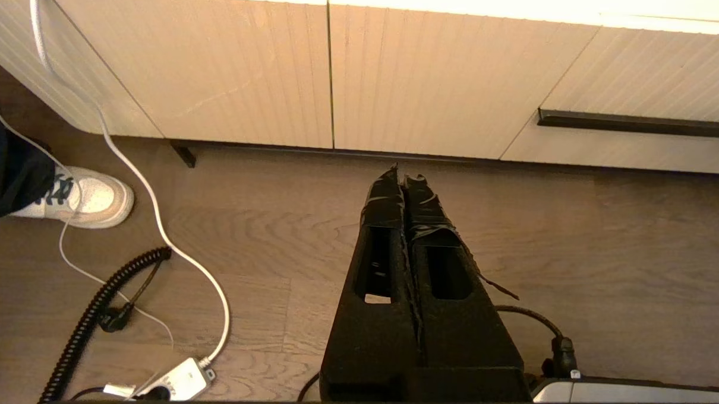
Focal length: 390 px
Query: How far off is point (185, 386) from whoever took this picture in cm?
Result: It's 64.0 centimeters away.
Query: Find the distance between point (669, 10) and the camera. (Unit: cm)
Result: It's roughly 41.7 centimeters from the lens.
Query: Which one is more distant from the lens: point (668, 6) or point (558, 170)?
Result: It's point (558, 170).
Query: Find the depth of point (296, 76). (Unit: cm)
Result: It's roughly 51.1 centimeters from the lens.
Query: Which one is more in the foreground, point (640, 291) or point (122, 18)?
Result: Point (122, 18), I think.
